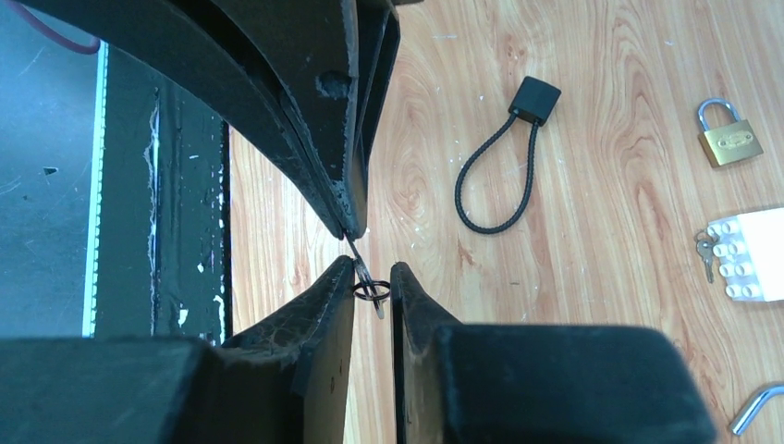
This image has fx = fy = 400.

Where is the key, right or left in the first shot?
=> right
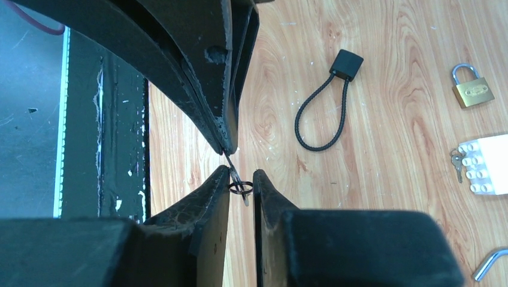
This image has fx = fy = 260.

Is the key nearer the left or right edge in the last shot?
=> right
